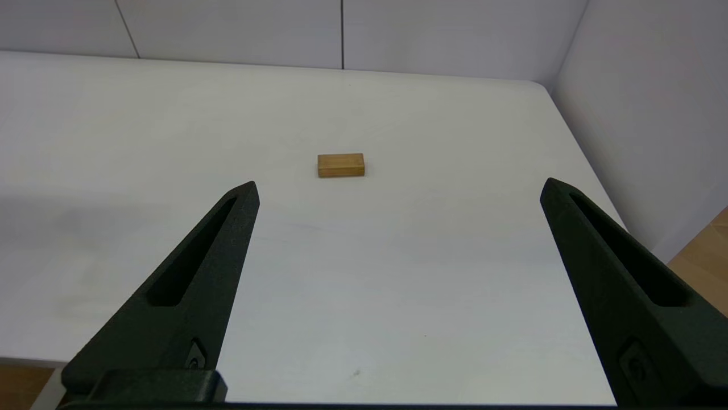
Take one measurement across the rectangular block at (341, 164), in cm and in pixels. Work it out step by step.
Physical size ~ 5.8 cm
Opposite edges: (317, 166), (364, 164)
Apparent size = sqrt((364 - 317)**2 + (166 - 164)**2) = 47 px
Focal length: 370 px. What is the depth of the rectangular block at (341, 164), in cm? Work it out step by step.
Depth = focal length * physical size / apparent size = 370 * 5.8 / 47 = 45.7 cm
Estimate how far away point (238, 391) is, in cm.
27.4
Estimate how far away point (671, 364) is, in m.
0.07
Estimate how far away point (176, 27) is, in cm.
64.5
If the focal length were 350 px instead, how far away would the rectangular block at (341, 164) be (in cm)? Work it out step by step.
Depth = focal length * physical size / apparent size = 350 * 5.8 / 47 = 43.2 cm
